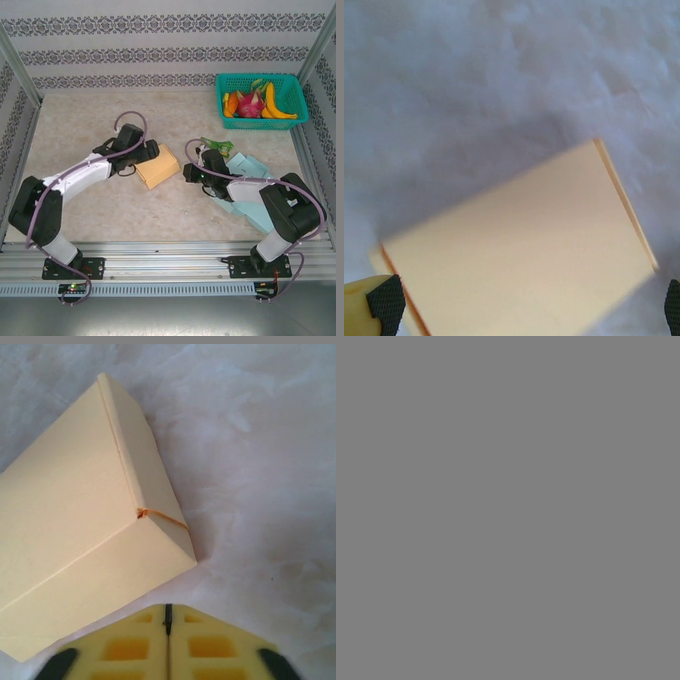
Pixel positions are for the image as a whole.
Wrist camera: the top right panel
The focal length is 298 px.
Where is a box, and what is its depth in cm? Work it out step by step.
Position in the image: (523, 253)
Opposite edges: (408, 328), (636, 218)
Size in the image = √((636 - 408)² + (328 - 218)²) = 253 px
Actual size ≈ 15.2 cm
Depth = focal length · actual size / size in the image = 298 · 15.2 / 253 = 17.9 cm
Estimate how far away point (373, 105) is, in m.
0.185
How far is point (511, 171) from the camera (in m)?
0.217
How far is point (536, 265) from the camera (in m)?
0.171
